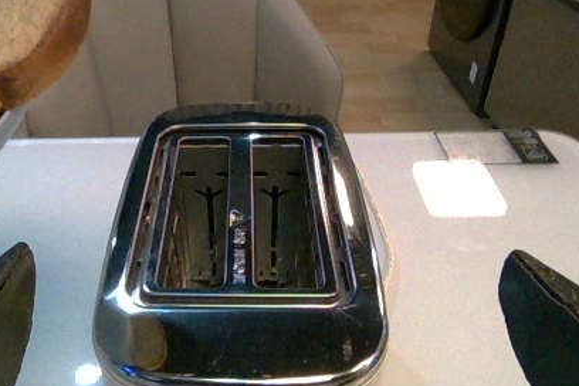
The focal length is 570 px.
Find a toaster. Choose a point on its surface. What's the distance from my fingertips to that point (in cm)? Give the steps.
Where the fingertips would meet: at (264, 266), depth ~ 10.0 cm
Toaster: at (240, 317), depth ~ 28.0 cm
Ahead = object depth - fingertip depth = 28.0 - 10.0 = 18.0 cm
Right of the fingertips ~ 0.2 cm
Down from the fingertips ~ 6.6 cm
Distance = sqrt(ahead**2 + right**2 + down**2) = sqrt(18.0**2 + 0.2**2 + 6.6**2) = 19.2 cm
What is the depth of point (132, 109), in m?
0.927
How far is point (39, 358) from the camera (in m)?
0.484
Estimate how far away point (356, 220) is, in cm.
33.9
